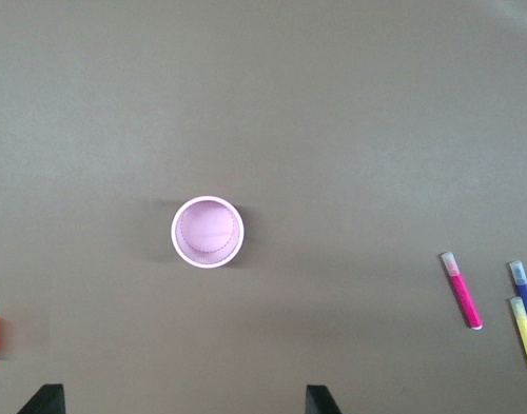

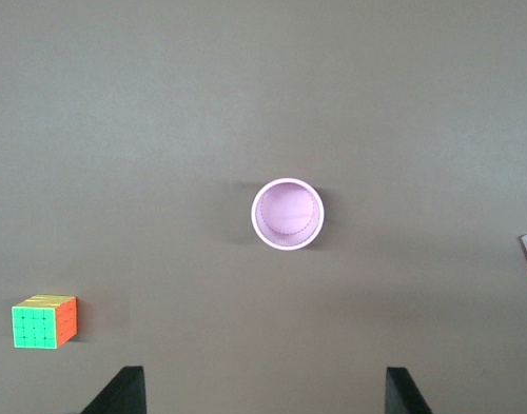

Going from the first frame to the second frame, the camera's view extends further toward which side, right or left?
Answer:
Left
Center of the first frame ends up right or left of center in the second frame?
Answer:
Right
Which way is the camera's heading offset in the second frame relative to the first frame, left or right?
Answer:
Left
